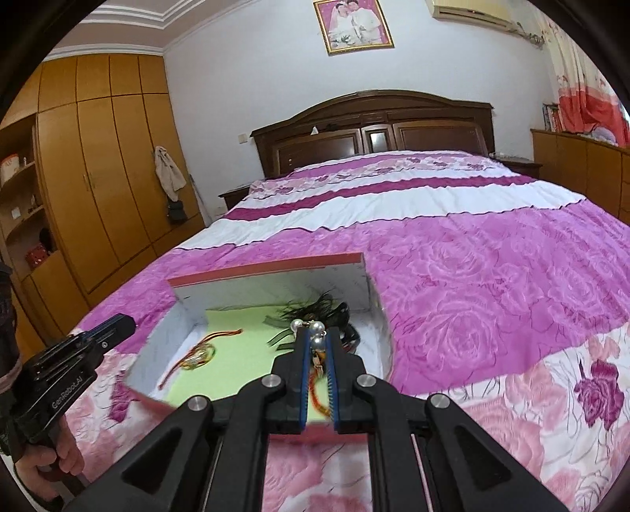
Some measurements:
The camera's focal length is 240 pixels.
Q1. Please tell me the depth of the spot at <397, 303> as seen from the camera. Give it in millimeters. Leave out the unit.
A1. 277

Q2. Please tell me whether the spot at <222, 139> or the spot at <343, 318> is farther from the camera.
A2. spot at <222, 139>

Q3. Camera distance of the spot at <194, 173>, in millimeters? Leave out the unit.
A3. 2141

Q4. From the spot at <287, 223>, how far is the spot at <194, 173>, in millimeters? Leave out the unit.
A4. 2065

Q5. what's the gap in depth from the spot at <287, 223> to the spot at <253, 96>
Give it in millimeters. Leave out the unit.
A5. 943

